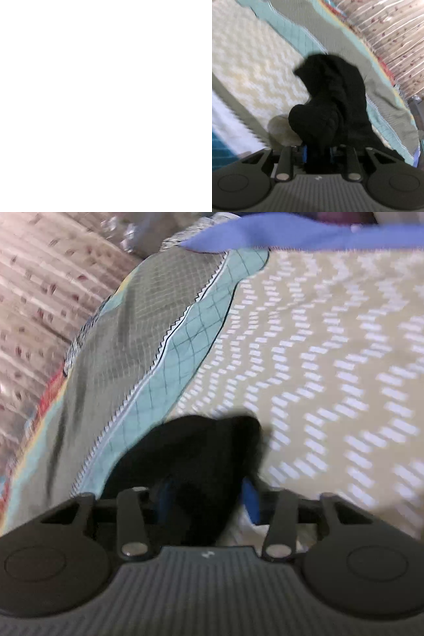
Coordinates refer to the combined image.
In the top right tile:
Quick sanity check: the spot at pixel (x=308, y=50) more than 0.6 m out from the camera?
No
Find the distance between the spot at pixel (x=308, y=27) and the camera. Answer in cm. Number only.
37.5
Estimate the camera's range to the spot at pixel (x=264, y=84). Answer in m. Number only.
0.210
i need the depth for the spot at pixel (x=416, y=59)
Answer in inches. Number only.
33.5
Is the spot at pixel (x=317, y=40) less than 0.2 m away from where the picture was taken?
No
